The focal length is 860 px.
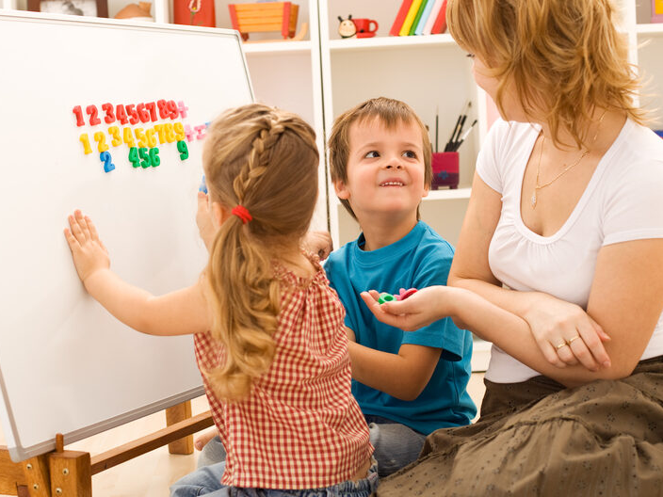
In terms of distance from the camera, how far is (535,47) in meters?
1.18

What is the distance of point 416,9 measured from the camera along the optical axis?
9.27 feet

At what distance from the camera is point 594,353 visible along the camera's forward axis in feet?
3.86

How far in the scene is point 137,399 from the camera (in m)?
1.47

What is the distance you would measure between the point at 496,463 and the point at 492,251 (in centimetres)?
41

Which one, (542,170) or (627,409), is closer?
(627,409)

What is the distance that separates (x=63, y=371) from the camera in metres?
1.33

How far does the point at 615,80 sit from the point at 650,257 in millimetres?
249

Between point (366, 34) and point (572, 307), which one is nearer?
point (572, 307)

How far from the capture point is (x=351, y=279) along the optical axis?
5.25 feet

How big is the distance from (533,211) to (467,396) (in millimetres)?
416

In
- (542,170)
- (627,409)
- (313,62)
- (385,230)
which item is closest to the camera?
(627,409)

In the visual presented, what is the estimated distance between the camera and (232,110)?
1.25 m

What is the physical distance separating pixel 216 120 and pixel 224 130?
0.12 feet

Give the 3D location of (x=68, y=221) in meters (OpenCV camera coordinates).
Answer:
(-0.42, -0.04, 1.36)

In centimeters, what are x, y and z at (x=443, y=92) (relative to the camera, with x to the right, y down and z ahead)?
(41, -57, 315)

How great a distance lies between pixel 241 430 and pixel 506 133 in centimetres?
66

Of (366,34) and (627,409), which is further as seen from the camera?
(366,34)

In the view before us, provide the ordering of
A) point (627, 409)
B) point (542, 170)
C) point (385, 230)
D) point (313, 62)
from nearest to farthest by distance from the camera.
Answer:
1. point (627, 409)
2. point (542, 170)
3. point (385, 230)
4. point (313, 62)

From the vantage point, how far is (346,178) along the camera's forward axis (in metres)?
1.64

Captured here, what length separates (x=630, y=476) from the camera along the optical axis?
3.40 feet

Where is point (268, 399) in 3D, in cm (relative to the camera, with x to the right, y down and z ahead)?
(-9, 21, 119)

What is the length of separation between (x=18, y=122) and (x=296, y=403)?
0.61m
